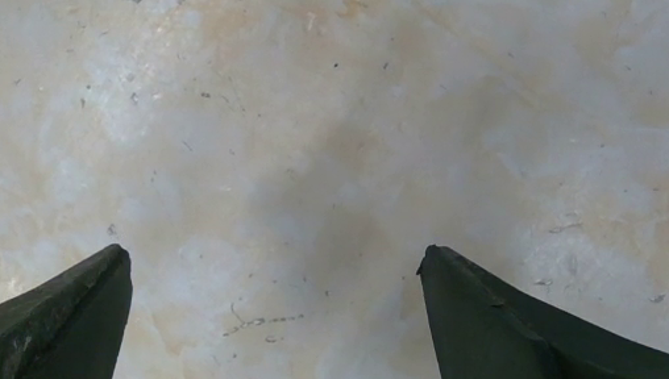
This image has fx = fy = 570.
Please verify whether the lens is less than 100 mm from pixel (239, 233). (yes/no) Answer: no
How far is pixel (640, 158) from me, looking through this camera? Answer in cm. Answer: 17.8 cm
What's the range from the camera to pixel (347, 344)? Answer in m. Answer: 0.203 m
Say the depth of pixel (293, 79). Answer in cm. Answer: 19.5 cm
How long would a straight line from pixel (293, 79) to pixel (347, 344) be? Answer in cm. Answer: 9.5 cm
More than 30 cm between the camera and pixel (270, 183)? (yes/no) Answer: no
